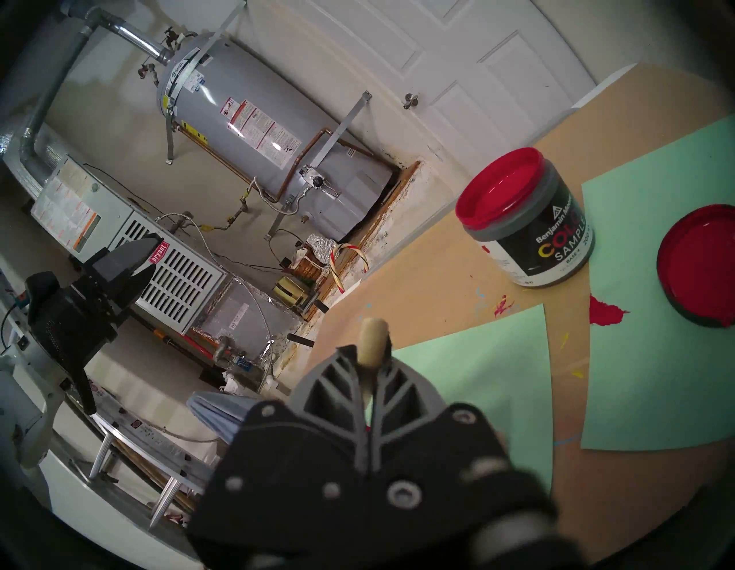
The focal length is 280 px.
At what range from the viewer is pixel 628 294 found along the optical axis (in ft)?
0.454

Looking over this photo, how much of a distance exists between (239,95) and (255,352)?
1.405 m

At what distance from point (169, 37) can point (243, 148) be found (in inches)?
45.27

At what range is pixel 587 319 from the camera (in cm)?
15.3

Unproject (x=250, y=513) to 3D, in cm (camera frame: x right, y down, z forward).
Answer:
(-2.2, 4.7, 4.7)

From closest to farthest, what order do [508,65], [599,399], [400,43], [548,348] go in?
1. [599,399]
2. [548,348]
3. [508,65]
4. [400,43]

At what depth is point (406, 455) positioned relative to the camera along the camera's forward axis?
0.201 ft

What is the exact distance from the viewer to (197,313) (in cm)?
124.7

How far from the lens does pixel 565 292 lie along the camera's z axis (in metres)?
0.177

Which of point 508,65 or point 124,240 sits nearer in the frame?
point 508,65

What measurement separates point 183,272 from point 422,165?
4.601 feet

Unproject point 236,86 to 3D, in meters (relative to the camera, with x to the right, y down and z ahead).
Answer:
(-0.691, -1.045, 1.368)

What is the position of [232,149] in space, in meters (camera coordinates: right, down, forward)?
(-0.758, -0.741, 1.520)

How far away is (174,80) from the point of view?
4.237ft

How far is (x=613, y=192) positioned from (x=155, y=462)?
52.99 inches

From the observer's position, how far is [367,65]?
4.170ft

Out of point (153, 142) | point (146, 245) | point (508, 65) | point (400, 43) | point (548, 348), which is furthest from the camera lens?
point (153, 142)

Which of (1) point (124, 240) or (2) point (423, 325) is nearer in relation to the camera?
(2) point (423, 325)

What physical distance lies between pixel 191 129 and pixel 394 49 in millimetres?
1216

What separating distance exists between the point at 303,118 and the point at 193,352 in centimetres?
152.3

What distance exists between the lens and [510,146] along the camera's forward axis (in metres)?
1.213

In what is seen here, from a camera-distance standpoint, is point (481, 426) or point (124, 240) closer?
point (481, 426)

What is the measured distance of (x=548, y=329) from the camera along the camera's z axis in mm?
172
